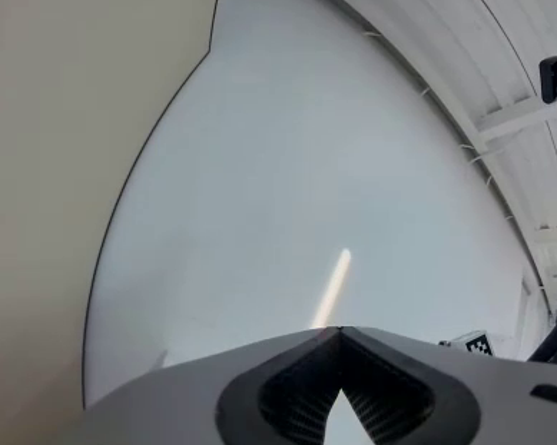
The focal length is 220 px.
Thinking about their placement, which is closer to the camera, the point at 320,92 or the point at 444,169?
the point at 320,92

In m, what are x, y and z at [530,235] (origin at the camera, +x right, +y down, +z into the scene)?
(3.069, 0.165, 1.542)

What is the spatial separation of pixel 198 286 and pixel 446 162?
1700 mm

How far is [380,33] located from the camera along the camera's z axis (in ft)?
3.619

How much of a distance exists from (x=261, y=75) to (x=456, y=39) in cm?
138.5

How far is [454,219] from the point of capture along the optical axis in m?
1.193

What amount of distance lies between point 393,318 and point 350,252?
426 millimetres

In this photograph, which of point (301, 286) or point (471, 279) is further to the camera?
point (471, 279)

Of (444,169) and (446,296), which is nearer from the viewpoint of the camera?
(446,296)

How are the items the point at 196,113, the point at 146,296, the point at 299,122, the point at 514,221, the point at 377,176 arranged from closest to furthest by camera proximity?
1. the point at 146,296
2. the point at 196,113
3. the point at 299,122
4. the point at 377,176
5. the point at 514,221

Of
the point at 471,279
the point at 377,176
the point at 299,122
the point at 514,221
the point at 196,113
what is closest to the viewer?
the point at 196,113

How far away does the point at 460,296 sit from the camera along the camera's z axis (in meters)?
1.119

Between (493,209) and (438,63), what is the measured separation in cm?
154.5

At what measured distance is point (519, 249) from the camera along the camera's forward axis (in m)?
1.751

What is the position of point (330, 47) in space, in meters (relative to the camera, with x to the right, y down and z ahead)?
(0.235, -1.001, 1.019)

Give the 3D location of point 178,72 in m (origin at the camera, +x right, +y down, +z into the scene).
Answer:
(-0.365, -0.499, 0.659)

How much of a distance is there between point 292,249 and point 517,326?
4188mm

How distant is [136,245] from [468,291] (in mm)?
1946

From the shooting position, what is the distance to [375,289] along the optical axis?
890mm

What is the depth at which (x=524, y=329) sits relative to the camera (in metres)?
2.075

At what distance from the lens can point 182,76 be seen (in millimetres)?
708

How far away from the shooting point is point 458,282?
112.7 centimetres

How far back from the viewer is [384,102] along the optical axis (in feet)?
3.596
